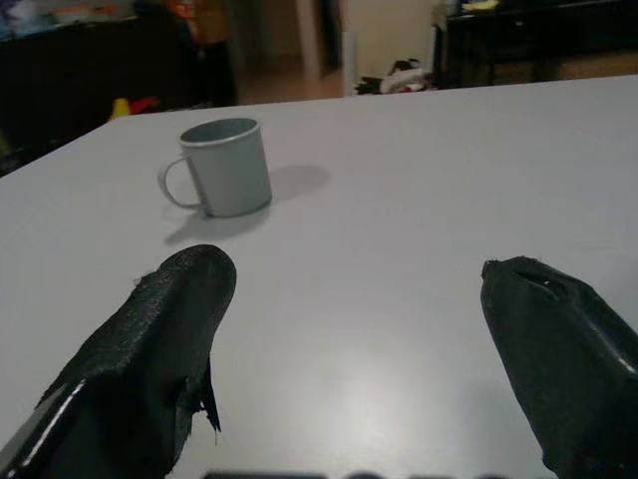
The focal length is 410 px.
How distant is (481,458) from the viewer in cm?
17.4

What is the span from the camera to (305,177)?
448mm

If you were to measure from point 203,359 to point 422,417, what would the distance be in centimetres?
14.6

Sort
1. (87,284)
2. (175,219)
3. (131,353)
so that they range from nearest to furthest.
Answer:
(131,353)
(87,284)
(175,219)

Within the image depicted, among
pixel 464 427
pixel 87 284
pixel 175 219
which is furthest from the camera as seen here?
pixel 175 219

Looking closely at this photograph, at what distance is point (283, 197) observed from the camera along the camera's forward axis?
16.34 inches

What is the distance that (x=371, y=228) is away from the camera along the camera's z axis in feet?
1.130

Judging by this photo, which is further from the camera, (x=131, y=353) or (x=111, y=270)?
(x=111, y=270)

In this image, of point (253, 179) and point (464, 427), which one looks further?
point (253, 179)

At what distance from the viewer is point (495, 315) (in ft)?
0.308

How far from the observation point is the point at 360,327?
0.249m

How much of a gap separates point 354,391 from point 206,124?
30.8cm

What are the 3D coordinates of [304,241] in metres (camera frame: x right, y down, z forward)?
(-0.014, 0.000, 0.340)

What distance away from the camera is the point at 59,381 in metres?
0.057

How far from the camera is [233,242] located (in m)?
0.353

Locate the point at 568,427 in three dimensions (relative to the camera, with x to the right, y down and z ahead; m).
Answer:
(0.042, 0.032, 0.069)

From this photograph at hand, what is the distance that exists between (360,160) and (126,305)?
1.379 ft

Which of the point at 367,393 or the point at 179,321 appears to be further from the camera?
the point at 367,393

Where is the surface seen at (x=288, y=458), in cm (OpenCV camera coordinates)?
(-1.5, 9.9, 18.6)

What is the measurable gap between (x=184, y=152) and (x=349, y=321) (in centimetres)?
21.9

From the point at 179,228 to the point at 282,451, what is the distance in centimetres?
25.4

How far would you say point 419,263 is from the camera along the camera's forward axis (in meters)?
0.294

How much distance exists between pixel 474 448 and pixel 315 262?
170 mm
